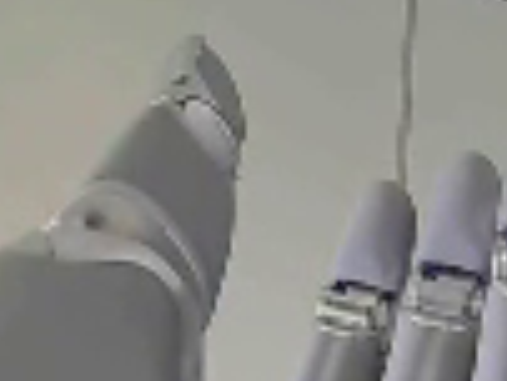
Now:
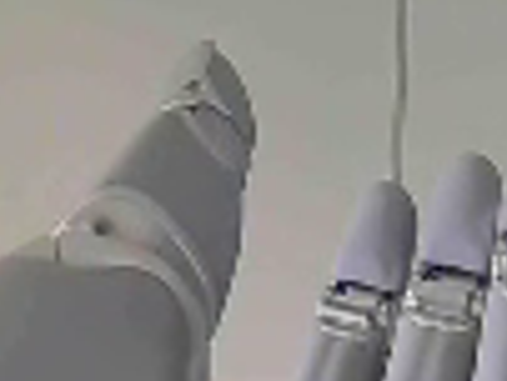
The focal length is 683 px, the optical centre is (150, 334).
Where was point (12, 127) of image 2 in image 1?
[20, 110]
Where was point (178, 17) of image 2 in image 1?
[178, 8]
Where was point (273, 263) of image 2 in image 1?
[279, 247]
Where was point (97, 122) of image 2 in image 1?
[106, 105]
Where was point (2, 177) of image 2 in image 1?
[10, 159]
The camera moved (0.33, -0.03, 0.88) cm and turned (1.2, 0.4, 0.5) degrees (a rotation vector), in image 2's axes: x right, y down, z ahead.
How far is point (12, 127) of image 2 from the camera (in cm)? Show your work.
Match in image 1: (20, 110)
Lens distortion: too large to triangulate
Depth ≈ 121.6 cm
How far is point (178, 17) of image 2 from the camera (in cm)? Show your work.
Match in image 1: (178, 8)
Lens distortion: too large to triangulate
Depth ≈ 111.7 cm
